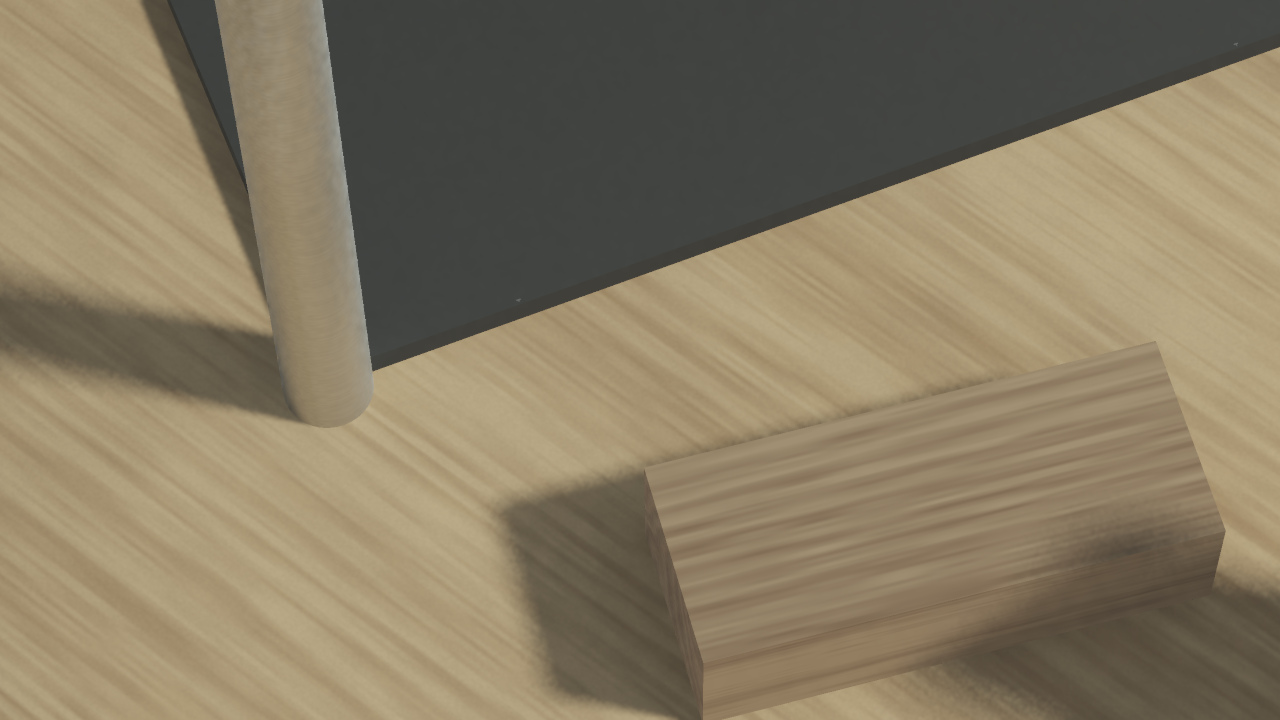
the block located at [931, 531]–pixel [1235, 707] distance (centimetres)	6.5
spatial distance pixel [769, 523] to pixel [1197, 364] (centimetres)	9.7
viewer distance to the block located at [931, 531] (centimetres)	79.7
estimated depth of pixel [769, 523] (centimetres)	79.8
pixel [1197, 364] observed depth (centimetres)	84.2
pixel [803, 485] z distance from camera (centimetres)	80.1
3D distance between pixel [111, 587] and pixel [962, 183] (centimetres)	17.9
